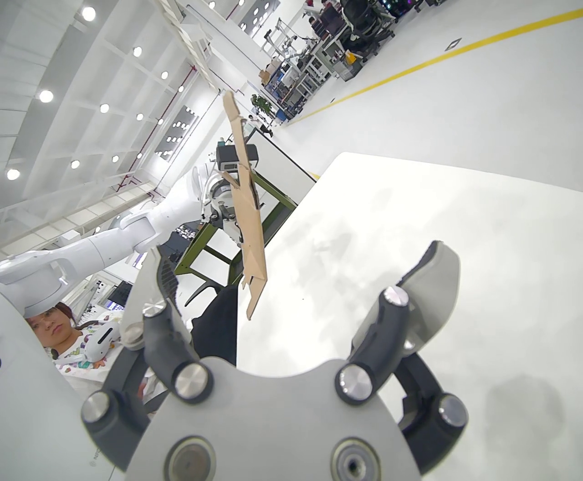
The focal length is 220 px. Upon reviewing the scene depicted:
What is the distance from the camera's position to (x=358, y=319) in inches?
12.37

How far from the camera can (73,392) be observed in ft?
1.186

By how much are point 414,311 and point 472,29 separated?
2.631 m

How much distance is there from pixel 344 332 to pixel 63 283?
60.3 centimetres

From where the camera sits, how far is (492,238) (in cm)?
22.5

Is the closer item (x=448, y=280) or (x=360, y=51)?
(x=448, y=280)

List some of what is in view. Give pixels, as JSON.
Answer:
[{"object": "carton", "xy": [248, 219]}]

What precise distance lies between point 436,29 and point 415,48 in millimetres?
255

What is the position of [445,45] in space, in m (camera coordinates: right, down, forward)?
(1.400, -1.602, 1.737)

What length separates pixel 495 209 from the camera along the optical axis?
238 mm

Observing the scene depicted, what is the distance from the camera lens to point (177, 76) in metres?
5.692

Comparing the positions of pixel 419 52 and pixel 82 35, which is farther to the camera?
pixel 82 35

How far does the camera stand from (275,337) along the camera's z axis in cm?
45.1

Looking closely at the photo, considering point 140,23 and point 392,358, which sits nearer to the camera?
point 392,358

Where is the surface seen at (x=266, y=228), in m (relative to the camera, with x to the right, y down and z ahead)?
(-0.125, 0.004, 1.340)

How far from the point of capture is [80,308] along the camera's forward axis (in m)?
3.779

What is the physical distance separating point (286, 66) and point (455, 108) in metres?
4.497

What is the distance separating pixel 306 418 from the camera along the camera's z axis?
0.163 ft
